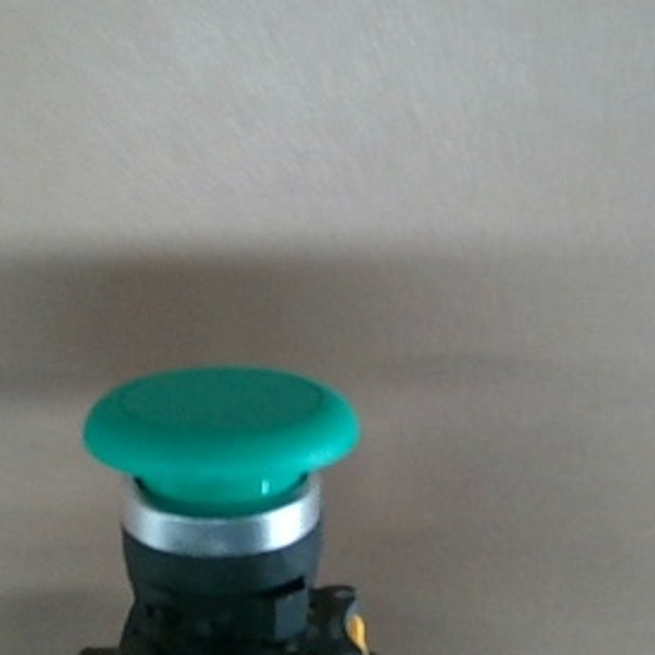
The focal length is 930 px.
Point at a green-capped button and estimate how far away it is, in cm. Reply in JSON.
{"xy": [220, 439], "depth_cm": 12.9}
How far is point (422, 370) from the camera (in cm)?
19.1
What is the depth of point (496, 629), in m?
0.203
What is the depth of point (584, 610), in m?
0.203
